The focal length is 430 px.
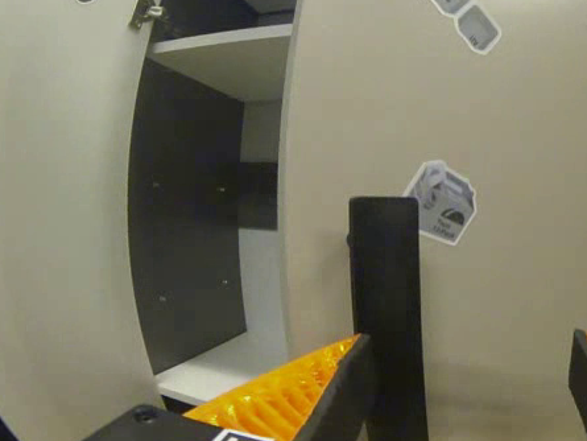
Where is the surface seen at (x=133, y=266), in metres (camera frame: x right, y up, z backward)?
(-0.184, -0.060, -0.444)

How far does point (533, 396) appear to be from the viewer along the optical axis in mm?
248

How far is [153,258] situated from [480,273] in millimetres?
367

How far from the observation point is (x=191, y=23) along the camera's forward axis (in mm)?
472

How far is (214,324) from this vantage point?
0.594 m

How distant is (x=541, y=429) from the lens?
249 mm

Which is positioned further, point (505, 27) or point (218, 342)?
point (218, 342)

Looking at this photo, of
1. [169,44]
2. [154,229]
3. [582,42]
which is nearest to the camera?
[582,42]

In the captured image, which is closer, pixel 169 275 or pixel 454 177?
pixel 454 177

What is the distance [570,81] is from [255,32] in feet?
0.975

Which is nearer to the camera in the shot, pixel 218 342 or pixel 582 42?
pixel 582 42

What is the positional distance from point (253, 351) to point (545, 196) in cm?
49.8

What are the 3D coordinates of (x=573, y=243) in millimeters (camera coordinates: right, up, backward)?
(188, -24, -240)

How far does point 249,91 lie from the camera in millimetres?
568

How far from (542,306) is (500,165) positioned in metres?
0.116

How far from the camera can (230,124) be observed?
0.605 metres

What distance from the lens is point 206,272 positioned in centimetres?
57.8

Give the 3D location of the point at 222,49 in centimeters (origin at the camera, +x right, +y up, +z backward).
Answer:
(-8.9, 19.3, -40.9)

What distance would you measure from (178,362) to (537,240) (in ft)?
1.527

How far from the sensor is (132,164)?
1.420ft

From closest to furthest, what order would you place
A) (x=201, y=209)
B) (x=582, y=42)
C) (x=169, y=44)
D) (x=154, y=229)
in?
(x=582, y=42) < (x=169, y=44) < (x=154, y=229) < (x=201, y=209)

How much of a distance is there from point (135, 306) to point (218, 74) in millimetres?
318

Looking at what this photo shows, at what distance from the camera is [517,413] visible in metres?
0.249
